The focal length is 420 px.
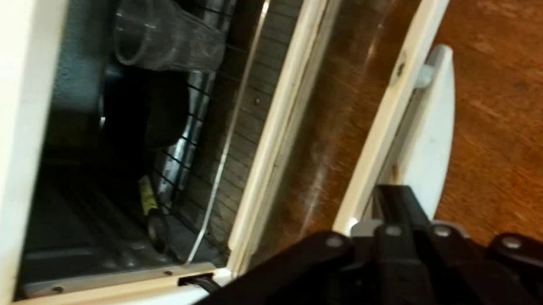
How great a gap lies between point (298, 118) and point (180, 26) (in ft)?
0.336

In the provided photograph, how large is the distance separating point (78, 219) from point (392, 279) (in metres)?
0.306

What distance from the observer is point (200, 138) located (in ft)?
1.269

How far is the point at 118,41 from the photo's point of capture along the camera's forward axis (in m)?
0.303

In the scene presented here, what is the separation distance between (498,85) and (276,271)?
198 mm

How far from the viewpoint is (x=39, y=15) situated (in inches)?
7.64

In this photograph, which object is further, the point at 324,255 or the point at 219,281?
the point at 219,281

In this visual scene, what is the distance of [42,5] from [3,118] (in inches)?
2.20

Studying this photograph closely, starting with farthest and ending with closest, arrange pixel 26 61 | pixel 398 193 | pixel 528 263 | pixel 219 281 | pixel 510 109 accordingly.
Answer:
1. pixel 219 281
2. pixel 510 109
3. pixel 26 61
4. pixel 398 193
5. pixel 528 263

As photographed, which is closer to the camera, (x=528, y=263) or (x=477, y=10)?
(x=528, y=263)

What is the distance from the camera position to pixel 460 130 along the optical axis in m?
0.250

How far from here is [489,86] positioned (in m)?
0.240

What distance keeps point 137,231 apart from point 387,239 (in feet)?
0.885

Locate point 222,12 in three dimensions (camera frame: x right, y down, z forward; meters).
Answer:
(-0.040, -0.117, 0.365)

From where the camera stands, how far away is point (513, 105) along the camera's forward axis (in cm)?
23.0

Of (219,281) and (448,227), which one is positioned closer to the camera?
(448,227)

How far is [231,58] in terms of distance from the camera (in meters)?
0.369

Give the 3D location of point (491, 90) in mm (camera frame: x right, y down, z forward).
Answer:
(130, -36, 240)

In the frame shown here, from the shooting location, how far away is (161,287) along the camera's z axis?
274 mm

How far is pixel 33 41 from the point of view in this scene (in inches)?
7.70

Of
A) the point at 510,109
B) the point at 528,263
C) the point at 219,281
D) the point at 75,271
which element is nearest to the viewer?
the point at 528,263

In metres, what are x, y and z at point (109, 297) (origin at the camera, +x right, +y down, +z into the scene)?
(-0.093, 0.084, 0.252)

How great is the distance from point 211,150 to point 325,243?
273 millimetres
